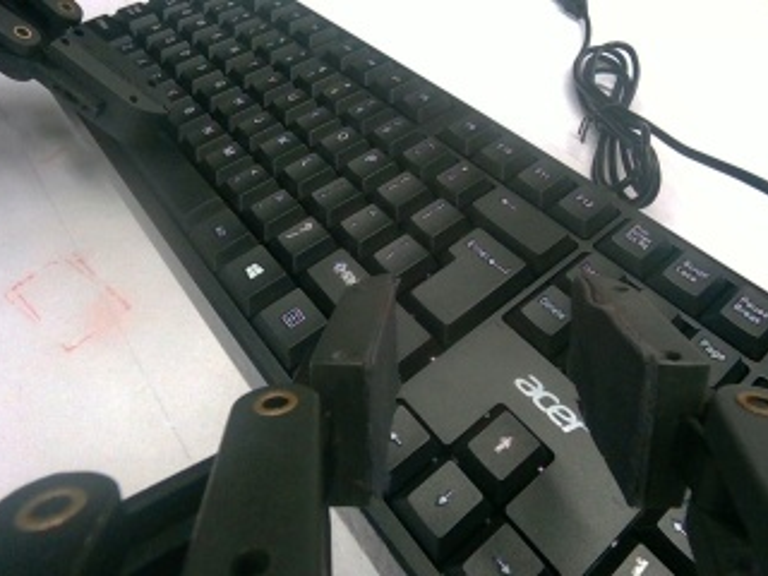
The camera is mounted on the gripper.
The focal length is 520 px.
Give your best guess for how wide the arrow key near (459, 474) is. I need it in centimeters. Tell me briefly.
Maybe 1.7 cm.
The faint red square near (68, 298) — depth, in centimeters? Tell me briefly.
It's 18.5 cm away.
